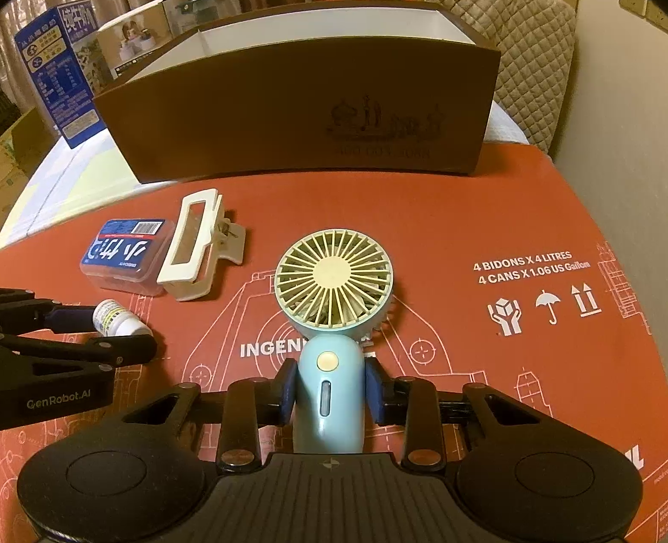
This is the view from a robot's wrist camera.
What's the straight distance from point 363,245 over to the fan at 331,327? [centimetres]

4.6 centimetres

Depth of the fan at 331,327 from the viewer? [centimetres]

13.7 centimetres

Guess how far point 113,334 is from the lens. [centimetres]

16.6 centimetres

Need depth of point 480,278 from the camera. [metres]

0.197 metres

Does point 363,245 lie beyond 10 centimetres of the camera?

yes

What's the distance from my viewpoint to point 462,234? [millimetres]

220 millimetres

